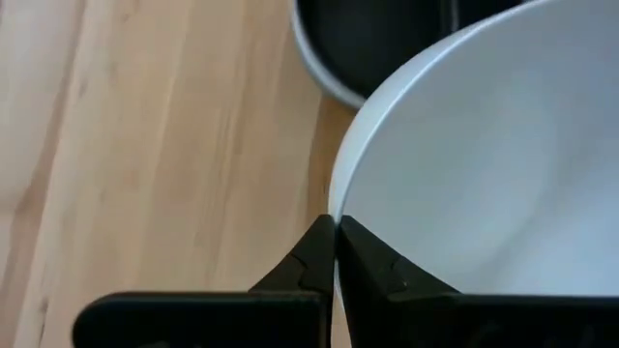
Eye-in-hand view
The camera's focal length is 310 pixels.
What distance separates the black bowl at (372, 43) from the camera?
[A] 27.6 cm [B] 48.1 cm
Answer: [A]
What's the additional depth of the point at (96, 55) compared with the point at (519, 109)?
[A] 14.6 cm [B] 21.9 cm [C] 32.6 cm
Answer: [A]
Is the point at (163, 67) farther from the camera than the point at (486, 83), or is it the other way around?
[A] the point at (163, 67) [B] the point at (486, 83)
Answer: [A]
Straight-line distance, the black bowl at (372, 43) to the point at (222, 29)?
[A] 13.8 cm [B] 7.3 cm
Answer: [A]
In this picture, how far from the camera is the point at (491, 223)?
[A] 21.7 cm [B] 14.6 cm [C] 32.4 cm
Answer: [B]
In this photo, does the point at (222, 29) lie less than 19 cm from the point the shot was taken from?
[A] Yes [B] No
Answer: [B]
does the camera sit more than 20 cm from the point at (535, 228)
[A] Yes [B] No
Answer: [B]
